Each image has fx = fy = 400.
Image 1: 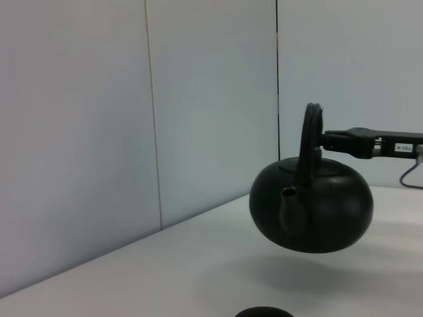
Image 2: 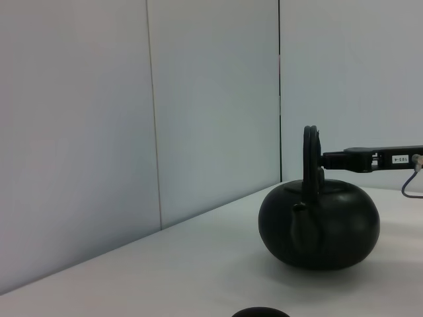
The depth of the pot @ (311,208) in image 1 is 37.1 centimeters.
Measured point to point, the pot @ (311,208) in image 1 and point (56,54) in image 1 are 34.6 centimeters apart.
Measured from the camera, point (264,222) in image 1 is 40.5 centimeters away.
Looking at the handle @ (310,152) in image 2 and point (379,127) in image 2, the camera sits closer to the handle @ (310,152) in image 2.
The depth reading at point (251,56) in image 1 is 82.2 centimeters.
